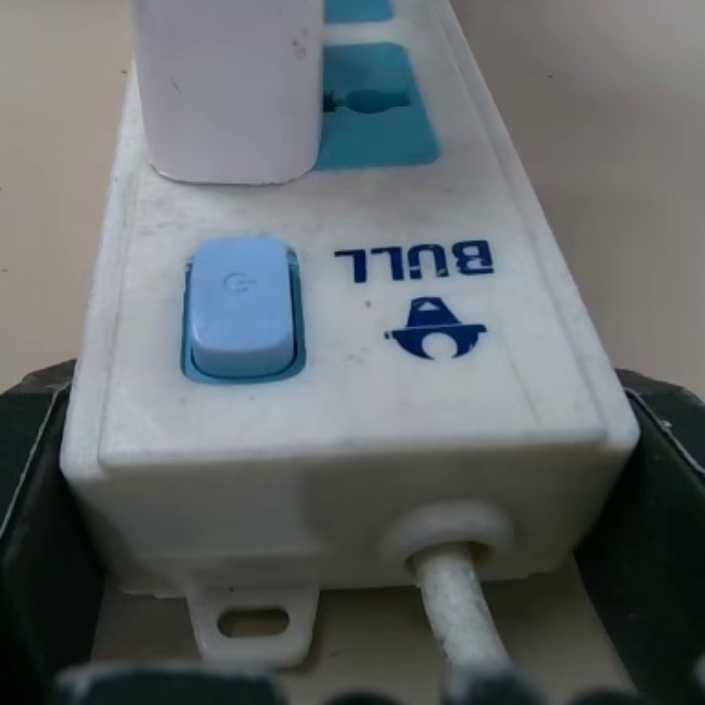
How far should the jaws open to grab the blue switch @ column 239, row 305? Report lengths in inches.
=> It measures about 0.4in.
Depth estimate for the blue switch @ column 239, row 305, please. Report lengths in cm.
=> It's about 7.5cm away.
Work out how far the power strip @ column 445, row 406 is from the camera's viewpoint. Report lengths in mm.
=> I'd estimate 70mm.
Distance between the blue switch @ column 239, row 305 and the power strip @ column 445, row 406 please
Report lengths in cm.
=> Around 2.3cm, point to point.
